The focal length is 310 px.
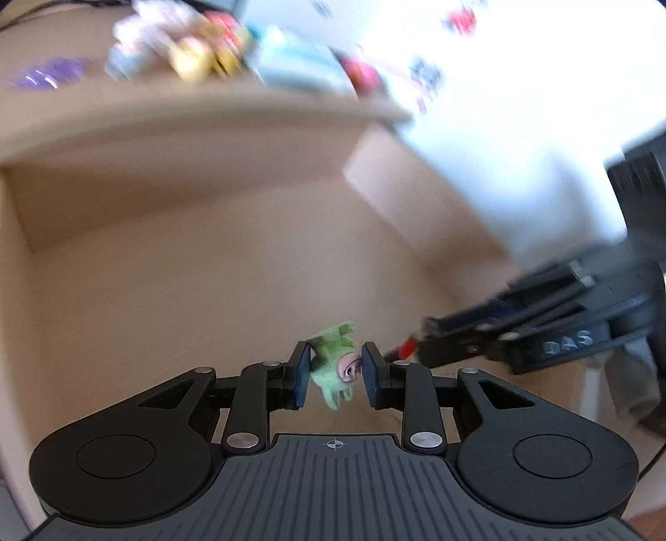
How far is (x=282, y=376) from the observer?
0.103 m

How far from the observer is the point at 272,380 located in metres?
0.100

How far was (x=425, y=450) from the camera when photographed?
5.6cm

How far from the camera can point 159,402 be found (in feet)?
0.239

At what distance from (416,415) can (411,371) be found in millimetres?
27

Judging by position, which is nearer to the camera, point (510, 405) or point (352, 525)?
point (352, 525)

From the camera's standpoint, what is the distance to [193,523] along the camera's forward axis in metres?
0.035

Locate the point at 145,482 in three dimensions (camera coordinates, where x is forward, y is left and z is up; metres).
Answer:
(0.041, 0.036, -0.039)

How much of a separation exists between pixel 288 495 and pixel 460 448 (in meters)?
0.036

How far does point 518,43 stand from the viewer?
0.791 feet

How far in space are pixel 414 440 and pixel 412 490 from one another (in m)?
0.016

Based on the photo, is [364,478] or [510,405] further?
[510,405]

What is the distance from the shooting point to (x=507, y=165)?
0.329 metres

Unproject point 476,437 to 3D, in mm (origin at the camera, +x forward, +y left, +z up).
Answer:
(57, -31, -36)

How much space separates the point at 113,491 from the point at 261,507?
29mm

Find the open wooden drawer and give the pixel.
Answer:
[187,271]

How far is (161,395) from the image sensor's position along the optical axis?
0.075 m

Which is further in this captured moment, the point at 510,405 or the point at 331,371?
the point at 331,371
